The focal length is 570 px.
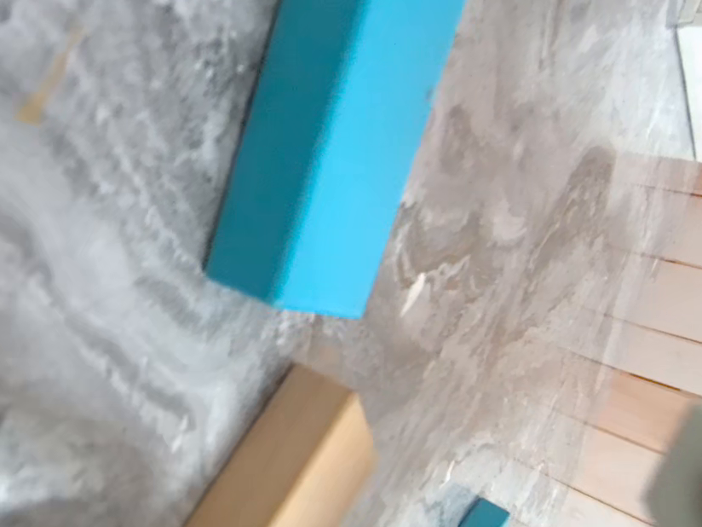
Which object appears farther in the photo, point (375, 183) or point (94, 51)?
point (375, 183)

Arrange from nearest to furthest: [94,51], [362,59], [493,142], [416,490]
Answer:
[94,51] < [362,59] < [493,142] < [416,490]

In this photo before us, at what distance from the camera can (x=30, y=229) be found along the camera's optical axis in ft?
0.193

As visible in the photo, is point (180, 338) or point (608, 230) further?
point (608, 230)

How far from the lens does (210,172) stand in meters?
0.084

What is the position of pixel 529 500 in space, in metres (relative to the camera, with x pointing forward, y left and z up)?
(0.479, -0.122, -0.164)

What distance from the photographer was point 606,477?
749mm

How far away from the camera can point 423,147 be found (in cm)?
14.5

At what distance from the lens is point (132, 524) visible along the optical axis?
0.090 m

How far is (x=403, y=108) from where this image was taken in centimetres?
9.8

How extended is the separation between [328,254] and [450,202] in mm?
85

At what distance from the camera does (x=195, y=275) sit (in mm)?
87

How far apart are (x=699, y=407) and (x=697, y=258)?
2.202 ft

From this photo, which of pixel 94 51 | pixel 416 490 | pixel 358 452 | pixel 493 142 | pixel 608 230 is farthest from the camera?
pixel 608 230

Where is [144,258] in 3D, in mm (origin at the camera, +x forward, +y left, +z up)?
(77, 29, 1)

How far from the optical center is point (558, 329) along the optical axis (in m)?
0.353

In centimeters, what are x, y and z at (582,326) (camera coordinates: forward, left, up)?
(41.6, -13.2, -3.7)

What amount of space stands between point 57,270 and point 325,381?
64 mm

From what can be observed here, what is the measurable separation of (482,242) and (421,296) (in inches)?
1.53

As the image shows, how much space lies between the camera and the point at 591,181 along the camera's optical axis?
0.305 metres

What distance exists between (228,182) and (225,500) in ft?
0.184

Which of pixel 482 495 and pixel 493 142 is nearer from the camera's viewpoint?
pixel 493 142

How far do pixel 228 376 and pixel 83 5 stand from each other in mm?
64
